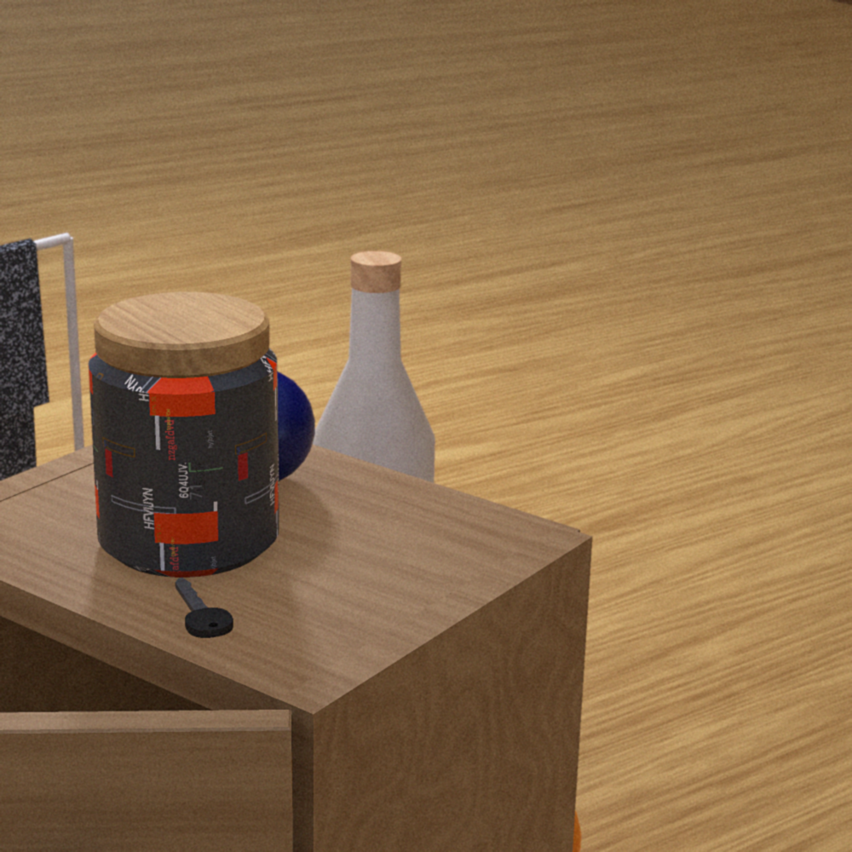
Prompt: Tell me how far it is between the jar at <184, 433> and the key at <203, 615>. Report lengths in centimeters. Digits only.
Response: 7.5

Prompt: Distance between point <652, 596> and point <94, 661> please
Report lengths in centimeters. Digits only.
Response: 52.0

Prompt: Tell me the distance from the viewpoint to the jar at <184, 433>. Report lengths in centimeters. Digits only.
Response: 71.8

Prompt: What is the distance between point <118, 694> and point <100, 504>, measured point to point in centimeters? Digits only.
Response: 20.0

